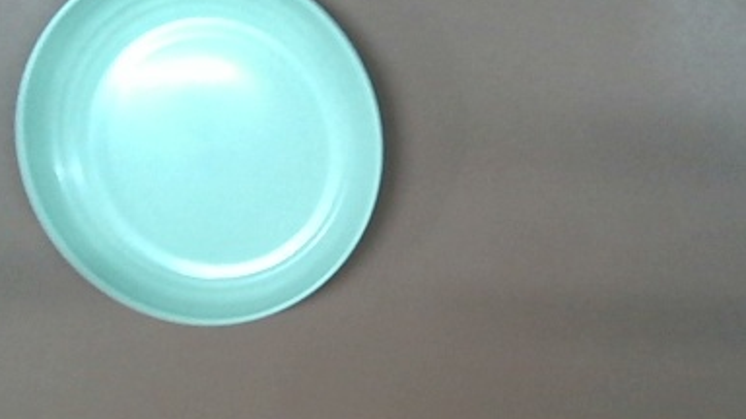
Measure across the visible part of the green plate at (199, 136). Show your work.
Physical span ≈ 20.0 cm
Opposite edges: (16, 138), (381, 138)
Span in the image = 381 − 16 = 365 px
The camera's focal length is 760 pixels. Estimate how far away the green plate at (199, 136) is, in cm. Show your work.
Depth = focal length × physical span ÷ span in the image = 760 × 20.0 ÷ 365 = 41.6 cm
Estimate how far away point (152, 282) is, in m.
0.448
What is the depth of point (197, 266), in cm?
45.1
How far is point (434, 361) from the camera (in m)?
0.475
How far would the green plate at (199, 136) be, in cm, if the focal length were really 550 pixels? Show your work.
Depth = focal length × physical span ÷ span in the image = 550 × 20.0 ÷ 365 = 30.1 cm
